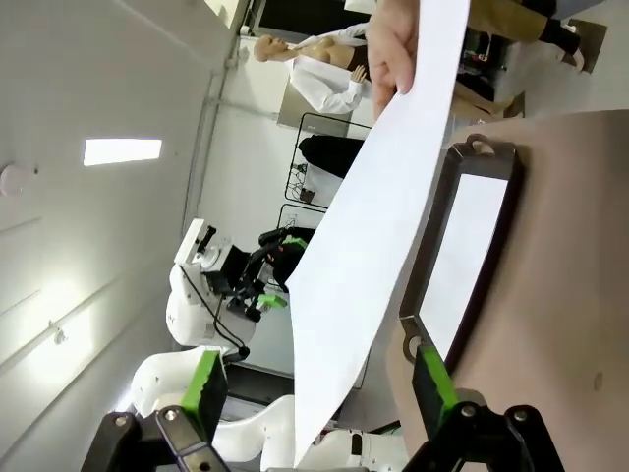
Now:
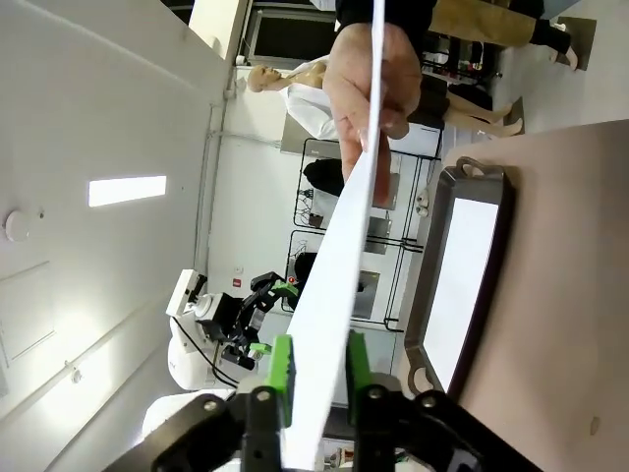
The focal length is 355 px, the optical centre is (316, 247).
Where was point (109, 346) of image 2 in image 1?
[91, 311]
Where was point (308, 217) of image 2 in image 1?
[299, 192]
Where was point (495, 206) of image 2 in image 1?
[504, 182]
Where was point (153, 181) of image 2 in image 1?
[149, 143]
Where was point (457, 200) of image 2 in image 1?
[463, 175]
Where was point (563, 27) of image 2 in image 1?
[573, 28]
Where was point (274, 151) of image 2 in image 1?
[271, 124]
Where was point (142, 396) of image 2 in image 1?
[122, 361]
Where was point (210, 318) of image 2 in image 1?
[218, 269]
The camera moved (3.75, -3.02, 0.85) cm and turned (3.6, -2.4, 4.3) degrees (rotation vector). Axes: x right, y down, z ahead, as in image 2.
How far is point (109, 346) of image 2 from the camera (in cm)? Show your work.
Match in image 1: (91, 311)
Lens distortion: too large to triangulate
Depth ≈ 254.6 cm
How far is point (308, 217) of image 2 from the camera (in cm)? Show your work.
Match in image 1: (299, 192)
Lens distortion: small
Without the rotation = (299, 192) rotated by (-3.6, 2.4, -4.3) degrees = (311, 216)
Parallax in x = 311 - 308 = 3 px, too small to triangulate
Depth ≈ 444.3 cm
